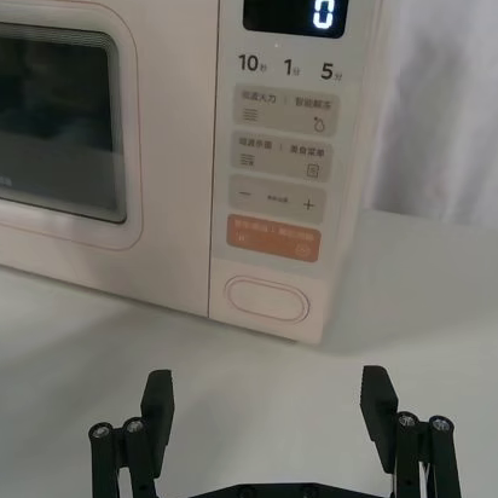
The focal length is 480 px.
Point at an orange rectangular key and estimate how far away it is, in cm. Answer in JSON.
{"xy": [276, 239], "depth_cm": 29.2}
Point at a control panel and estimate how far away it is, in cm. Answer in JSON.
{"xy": [268, 300], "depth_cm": 31.4}
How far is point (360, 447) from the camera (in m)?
0.268
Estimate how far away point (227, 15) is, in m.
0.245
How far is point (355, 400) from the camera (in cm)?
29.8
